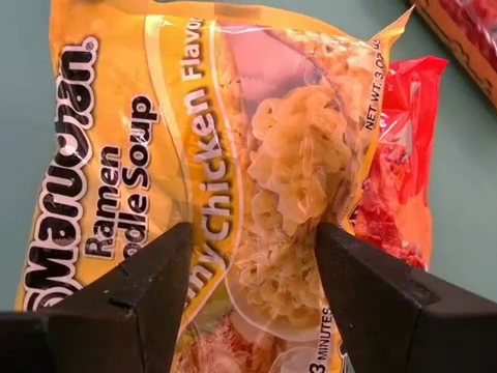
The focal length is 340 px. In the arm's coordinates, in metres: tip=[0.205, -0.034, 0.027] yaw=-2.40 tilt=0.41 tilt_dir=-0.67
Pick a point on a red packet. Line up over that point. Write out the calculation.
Red packet: at (397, 187)
Where the gripper would land: (264, 244)
Offset right in the image ≈ 0.049 m
Offset up in the image ≈ 0.020 m
Image right, in the arm's axes = (cos(yaw), sin(yaw)) = (cos(-2.40), sin(-2.40)) = (-0.737, -0.675)
Image up, in the arm's axes = (-sin(yaw), cos(yaw)) = (0.675, -0.737)
Move = offset right · image right + offset up · image up = 0.049 · (-0.737, -0.675) + 0.020 · (0.675, -0.737) = (-0.023, -0.048) m
Goal = tip + move = (0.205, -0.034) + (-0.023, -0.048) = (0.182, -0.082) m
Distance to move = √((-0.023)² + (-0.048)²) = 0.053 m
Lined up before moving (within 0.02 m)? 0.053 ≥ 0.02, so no
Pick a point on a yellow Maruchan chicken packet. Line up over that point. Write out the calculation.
Yellow Maruchan chicken packet: at (209, 155)
Where the gripper would land: (264, 244)
Offset right in the image ≈ -0.017 m
Offset up in the image ≈ 0.028 m
Image right, in the arm's axes = (cos(yaw), sin(yaw)) = (cos(-2.40), sin(-2.40)) = (-0.737, -0.675)
Image up, in the arm's axes = (-sin(yaw), cos(yaw)) = (0.675, -0.737)
Move = offset right · image right + offset up · image up = -0.017 · (-0.737, -0.675) + 0.028 · (0.675, -0.737) = (0.031, -0.009) m
Goal = tip + move = (0.205, -0.034) + (0.031, -0.009) = (0.236, -0.043) m
Distance to move = √(0.031² + (-0.009)²) = 0.032 m
Lined up before moving (within 0.02 m)? 0.032 ≥ 0.02, so no
